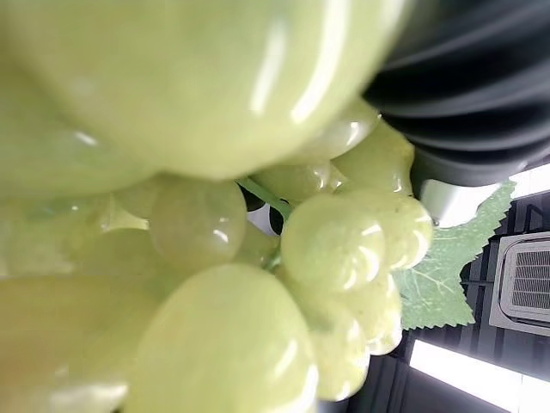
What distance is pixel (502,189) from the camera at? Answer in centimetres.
10.9 centimetres.

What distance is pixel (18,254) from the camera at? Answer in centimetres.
6.1 centimetres.

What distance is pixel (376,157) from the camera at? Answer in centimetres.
9.2 centimetres.

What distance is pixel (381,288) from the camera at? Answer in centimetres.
7.4 centimetres.

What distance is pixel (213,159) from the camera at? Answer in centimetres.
6.0 centimetres.

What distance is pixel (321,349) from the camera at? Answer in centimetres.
6.3 centimetres.

